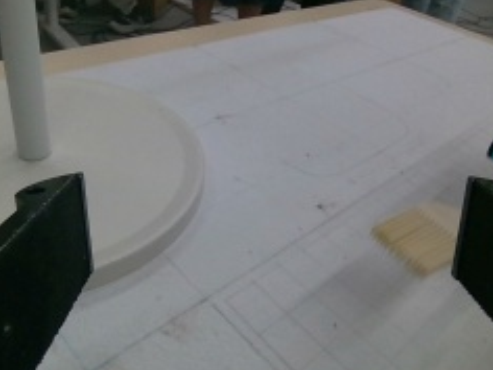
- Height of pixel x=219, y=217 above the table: 0.0 centimetres.
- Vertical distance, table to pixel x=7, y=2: 10.3 centimetres.
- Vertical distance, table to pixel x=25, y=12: 9.8 centimetres.
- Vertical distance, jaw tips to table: 10.9 centimetres.
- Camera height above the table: 18.1 centimetres.
